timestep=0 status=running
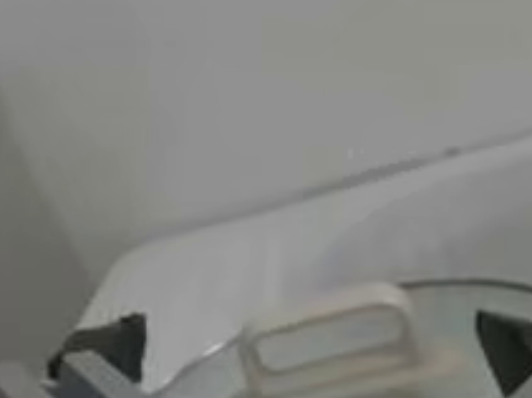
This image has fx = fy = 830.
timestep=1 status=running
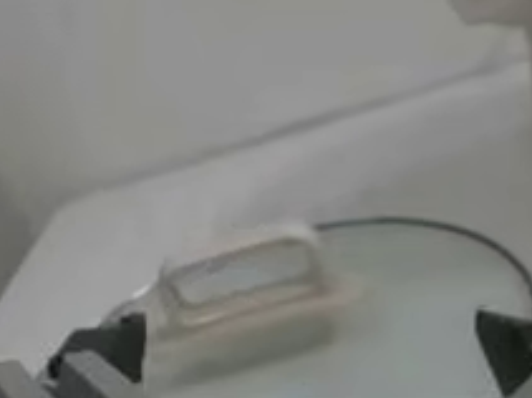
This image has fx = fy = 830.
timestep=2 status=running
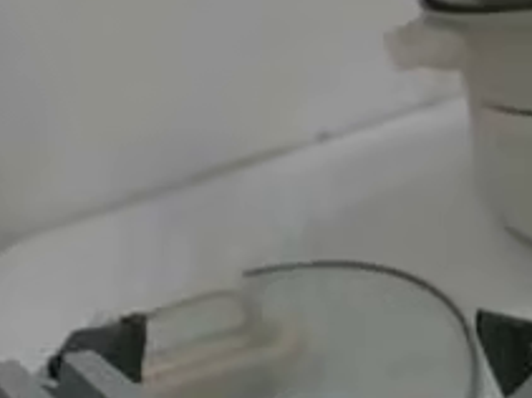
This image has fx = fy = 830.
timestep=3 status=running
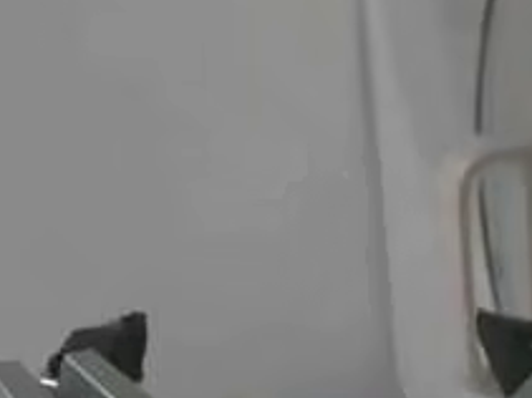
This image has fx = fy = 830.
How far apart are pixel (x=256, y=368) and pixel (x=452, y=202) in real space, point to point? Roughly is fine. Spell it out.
Forty-seven centimetres.
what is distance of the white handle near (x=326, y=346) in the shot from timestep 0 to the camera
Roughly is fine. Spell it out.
Forty-five centimetres.
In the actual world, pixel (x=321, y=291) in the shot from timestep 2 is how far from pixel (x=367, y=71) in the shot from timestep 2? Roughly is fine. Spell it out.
Thirty-three centimetres.
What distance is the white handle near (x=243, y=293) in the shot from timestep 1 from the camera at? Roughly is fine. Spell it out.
Forty-four centimetres.
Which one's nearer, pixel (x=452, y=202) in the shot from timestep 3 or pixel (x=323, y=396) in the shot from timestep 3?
Pixel (x=452, y=202) in the shot from timestep 3.
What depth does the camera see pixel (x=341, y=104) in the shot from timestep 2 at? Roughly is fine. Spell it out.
Eighty centimetres.
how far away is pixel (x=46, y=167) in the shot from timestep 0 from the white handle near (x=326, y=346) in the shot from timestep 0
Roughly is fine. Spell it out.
Forty-six centimetres.
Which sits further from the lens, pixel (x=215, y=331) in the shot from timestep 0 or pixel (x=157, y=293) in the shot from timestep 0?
Pixel (x=157, y=293) in the shot from timestep 0.
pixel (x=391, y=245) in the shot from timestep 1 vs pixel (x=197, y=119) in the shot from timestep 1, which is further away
Pixel (x=197, y=119) in the shot from timestep 1.
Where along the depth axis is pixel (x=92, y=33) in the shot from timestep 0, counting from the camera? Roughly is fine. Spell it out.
Seventy-seven centimetres.
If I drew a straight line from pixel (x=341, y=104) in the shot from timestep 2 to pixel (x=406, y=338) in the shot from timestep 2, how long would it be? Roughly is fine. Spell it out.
Thirty-nine centimetres.
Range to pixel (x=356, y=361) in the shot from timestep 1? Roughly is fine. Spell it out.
Forty-two centimetres.
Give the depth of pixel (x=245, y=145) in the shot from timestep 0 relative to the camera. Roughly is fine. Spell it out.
Eighty centimetres.
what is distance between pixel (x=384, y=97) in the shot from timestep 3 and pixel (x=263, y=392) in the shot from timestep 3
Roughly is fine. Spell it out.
Twenty-seven centimetres.
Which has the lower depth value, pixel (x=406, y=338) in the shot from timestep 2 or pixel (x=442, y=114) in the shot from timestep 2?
Pixel (x=406, y=338) in the shot from timestep 2.
